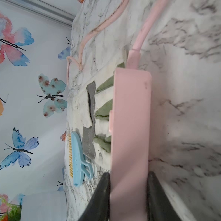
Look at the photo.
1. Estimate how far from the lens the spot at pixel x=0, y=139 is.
18.1in
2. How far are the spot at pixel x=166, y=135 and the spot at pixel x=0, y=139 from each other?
21.7in
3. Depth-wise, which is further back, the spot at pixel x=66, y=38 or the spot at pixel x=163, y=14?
the spot at pixel x=66, y=38
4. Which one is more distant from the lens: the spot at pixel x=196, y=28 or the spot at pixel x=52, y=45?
the spot at pixel x=52, y=45
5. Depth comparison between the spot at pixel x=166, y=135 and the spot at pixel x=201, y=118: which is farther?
the spot at pixel x=166, y=135
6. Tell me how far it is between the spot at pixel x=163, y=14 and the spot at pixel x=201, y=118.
3.4in
